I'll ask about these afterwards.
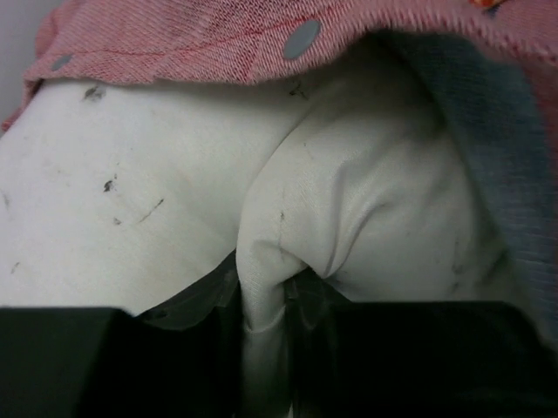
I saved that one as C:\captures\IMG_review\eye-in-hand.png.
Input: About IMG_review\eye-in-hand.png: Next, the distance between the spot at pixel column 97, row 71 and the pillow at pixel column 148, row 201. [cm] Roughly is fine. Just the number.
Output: 7
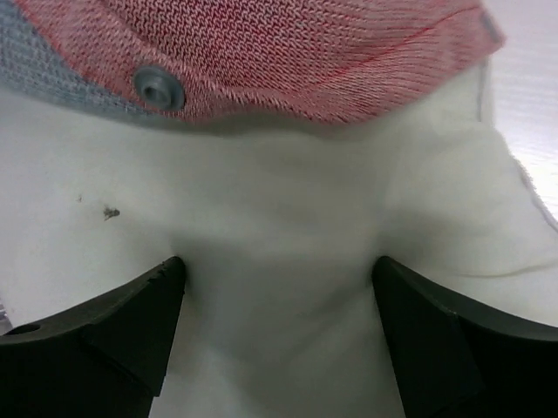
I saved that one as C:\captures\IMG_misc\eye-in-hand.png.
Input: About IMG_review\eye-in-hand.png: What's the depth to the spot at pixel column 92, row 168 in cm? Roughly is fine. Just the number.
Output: 15
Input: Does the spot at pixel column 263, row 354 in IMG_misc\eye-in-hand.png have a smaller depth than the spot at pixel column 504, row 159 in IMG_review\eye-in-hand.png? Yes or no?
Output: No.
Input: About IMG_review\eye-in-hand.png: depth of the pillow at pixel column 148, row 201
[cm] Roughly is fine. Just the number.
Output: 14
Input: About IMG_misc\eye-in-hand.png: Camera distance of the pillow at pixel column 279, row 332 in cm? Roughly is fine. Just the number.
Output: 14
